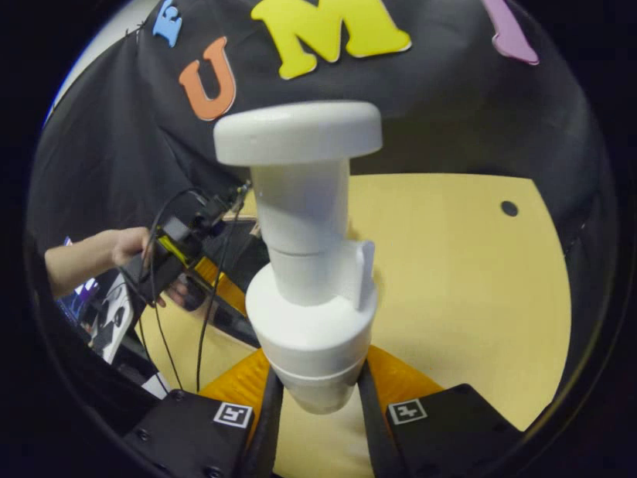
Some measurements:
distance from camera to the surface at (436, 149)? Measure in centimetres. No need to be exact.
63 centimetres
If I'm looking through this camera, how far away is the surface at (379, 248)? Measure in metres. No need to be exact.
0.55 metres
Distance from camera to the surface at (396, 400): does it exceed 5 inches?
no
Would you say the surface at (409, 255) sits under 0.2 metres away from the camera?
no
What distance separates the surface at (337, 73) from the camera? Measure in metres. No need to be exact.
0.54 metres
